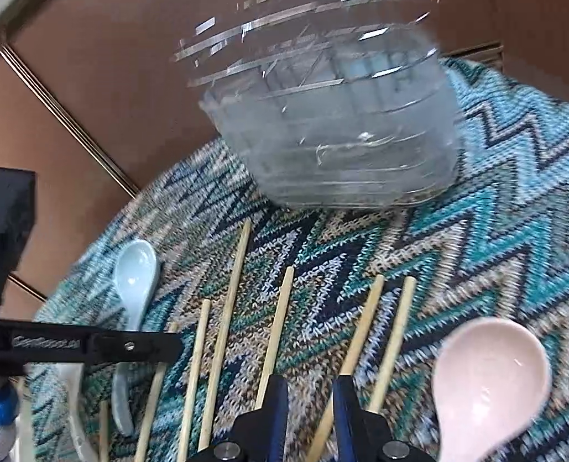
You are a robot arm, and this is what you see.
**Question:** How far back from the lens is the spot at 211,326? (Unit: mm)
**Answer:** 209 mm

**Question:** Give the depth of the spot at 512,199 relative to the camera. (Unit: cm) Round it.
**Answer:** 18 cm

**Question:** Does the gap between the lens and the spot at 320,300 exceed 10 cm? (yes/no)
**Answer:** yes

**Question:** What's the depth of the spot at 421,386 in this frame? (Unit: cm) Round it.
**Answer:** 13 cm

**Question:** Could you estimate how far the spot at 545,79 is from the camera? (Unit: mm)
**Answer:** 439 mm

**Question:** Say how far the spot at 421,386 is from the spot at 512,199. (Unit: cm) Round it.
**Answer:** 13 cm

